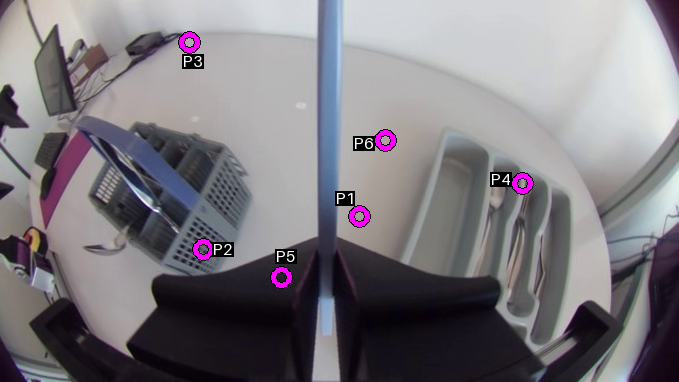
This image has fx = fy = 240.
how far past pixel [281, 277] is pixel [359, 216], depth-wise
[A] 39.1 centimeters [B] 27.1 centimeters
B
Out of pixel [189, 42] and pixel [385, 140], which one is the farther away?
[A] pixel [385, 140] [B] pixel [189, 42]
B
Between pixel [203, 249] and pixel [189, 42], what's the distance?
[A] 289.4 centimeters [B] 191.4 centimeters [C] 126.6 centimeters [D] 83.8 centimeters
D
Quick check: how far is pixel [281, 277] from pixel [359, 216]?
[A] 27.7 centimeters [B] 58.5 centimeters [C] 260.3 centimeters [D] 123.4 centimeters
A
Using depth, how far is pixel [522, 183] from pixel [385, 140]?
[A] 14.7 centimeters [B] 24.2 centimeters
B
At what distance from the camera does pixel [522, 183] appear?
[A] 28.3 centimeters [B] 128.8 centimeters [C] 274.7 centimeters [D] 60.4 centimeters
A
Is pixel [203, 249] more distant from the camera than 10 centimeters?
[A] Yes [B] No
A
